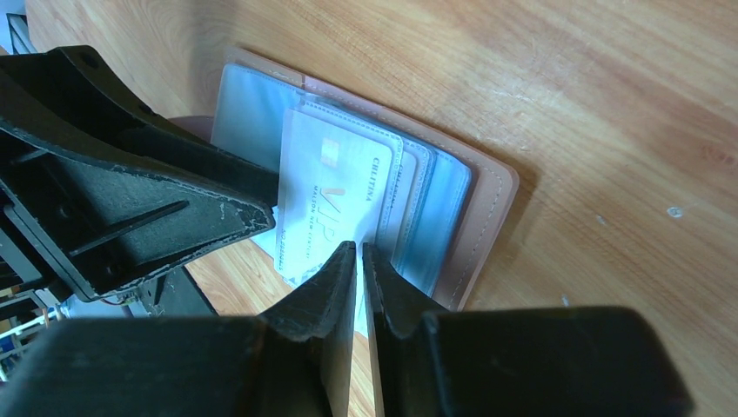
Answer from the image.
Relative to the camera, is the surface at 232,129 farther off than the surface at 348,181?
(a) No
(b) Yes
b

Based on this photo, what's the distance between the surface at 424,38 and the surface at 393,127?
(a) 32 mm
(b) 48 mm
a

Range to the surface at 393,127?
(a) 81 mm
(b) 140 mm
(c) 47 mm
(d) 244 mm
b

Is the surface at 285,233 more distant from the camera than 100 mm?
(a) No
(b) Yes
b

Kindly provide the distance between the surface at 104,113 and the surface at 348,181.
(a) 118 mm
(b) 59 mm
a

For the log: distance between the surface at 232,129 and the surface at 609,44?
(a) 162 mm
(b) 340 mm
a

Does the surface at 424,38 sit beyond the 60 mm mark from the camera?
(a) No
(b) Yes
b

